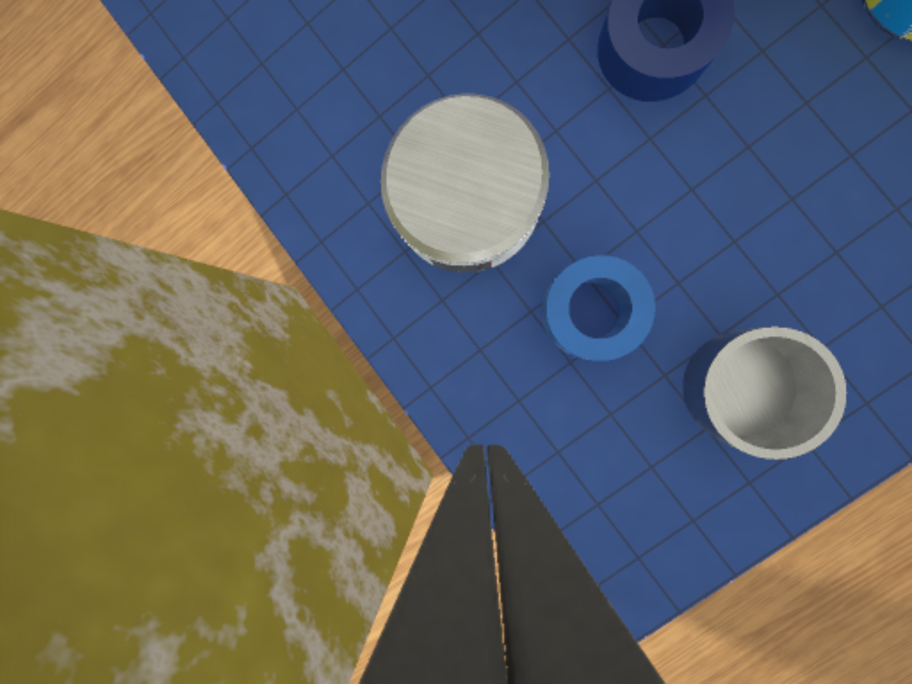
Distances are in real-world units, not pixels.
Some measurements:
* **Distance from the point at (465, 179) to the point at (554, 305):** 7.8 cm
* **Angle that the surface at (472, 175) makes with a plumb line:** 90 deg
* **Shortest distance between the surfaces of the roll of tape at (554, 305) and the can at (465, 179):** 2.6 cm
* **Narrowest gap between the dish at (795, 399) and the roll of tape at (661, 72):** 13.3 cm
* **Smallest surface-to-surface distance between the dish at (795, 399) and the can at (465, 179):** 11.1 cm
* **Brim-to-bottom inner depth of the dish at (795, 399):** 2.1 cm
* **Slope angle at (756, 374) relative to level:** 0 deg
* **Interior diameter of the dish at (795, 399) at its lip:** 5.5 cm
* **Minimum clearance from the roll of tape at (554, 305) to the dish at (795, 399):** 3.2 cm
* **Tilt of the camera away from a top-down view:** 5 deg
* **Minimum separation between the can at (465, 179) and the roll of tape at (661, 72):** 6.0 cm
